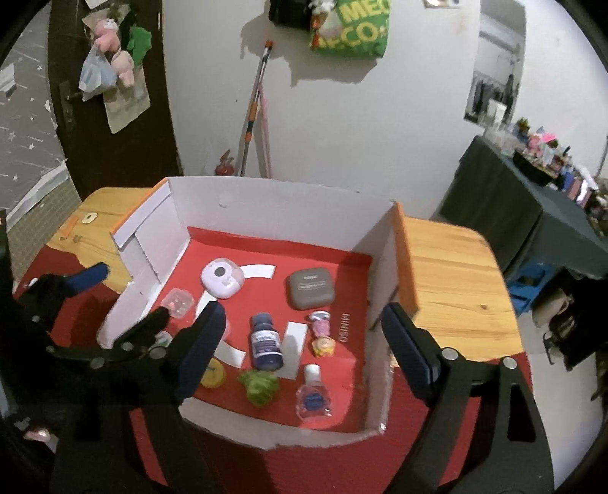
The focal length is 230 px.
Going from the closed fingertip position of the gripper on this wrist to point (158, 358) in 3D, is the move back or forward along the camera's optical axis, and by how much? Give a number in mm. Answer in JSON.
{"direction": "back", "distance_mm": 65}

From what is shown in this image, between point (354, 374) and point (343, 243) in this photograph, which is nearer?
point (354, 374)

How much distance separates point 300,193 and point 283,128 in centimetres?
110.8

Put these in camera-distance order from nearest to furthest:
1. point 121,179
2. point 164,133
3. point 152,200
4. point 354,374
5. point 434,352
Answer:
point 434,352, point 354,374, point 152,200, point 121,179, point 164,133

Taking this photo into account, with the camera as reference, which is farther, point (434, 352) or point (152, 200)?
point (152, 200)

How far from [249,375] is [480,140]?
1275 mm

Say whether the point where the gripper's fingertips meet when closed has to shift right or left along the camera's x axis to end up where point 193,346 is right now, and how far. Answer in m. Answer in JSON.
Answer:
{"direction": "left", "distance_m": 0.041}

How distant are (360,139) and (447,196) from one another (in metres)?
0.62

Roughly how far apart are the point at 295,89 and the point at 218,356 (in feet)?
3.96

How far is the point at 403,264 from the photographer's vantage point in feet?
0.56

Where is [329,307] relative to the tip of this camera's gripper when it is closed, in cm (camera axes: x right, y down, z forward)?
(3.0, 3.7, 12.8)

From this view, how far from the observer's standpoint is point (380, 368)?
17.5cm

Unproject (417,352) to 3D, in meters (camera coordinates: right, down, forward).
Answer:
(0.042, 0.040, 0.071)

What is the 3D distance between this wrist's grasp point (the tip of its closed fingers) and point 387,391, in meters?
0.10

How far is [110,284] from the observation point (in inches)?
10.48

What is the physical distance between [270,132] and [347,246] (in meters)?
1.16

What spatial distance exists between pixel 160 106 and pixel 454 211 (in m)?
1.90

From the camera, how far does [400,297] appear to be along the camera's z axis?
162 mm

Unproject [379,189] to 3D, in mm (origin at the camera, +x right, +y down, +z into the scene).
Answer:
(455, -312, 1298)

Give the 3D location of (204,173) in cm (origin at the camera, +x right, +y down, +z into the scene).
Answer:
(-70.7, -49.8, 154.5)

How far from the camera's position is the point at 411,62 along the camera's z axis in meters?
0.76

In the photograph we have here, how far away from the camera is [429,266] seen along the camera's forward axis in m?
0.31

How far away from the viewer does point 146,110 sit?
102.2 centimetres

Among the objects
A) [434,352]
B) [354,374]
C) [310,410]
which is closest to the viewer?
[434,352]

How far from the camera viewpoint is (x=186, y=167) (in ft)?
5.07

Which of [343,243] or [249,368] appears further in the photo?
[343,243]

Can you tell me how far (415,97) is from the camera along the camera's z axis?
0.88m
